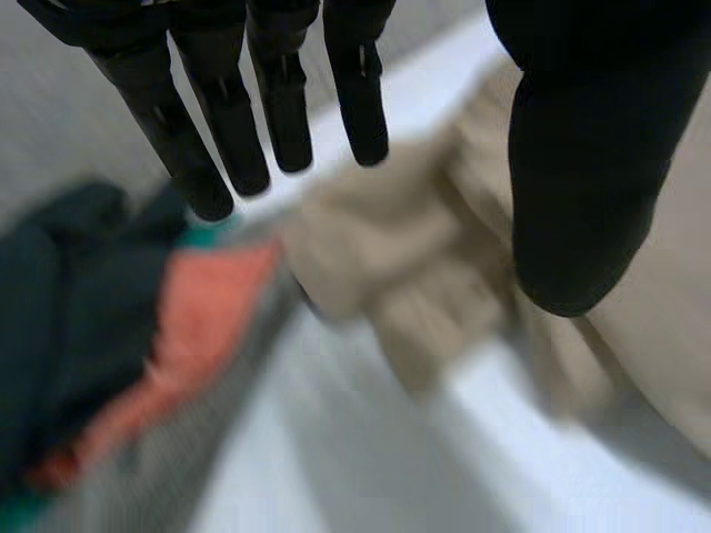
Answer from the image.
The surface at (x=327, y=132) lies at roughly 0.616 m from the camera.
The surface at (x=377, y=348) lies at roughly 0.293 m from the camera.
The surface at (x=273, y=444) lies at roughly 0.269 m from the camera.
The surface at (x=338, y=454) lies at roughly 0.253 m from the camera.
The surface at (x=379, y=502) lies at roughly 0.228 m from the camera.
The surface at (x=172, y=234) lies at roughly 0.498 m from the camera.
